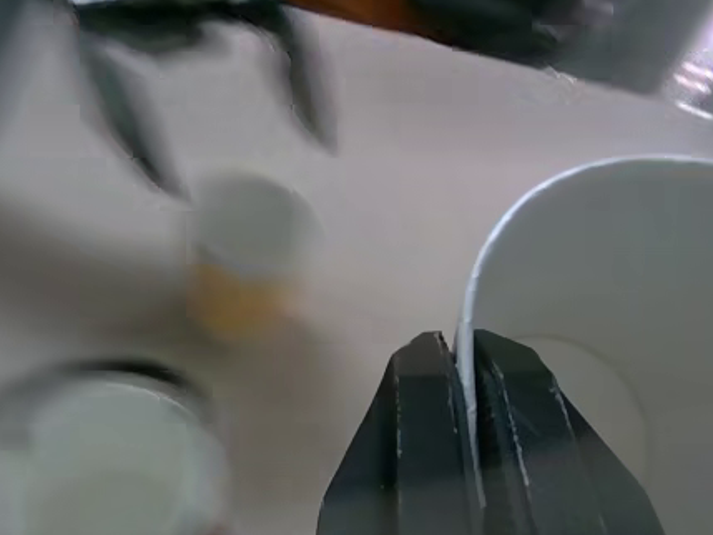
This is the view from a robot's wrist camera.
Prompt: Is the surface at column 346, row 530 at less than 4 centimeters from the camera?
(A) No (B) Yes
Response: (A)

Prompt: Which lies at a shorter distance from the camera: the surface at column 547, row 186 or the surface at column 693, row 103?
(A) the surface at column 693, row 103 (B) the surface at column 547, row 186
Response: (B)

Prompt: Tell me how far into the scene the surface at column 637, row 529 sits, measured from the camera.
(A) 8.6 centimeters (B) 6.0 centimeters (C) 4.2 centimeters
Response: (B)

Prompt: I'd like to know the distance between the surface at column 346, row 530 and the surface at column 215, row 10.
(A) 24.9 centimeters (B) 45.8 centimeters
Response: (A)

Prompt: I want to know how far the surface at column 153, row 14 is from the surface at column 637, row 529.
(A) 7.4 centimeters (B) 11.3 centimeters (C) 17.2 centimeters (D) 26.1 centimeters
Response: (D)

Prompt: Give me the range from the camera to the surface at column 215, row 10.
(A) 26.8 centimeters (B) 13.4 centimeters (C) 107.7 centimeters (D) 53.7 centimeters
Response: (A)

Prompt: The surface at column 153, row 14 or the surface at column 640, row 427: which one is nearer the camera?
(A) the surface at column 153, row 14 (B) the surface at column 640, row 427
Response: (B)

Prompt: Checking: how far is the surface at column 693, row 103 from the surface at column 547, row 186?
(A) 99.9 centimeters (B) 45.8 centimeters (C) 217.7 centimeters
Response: (A)

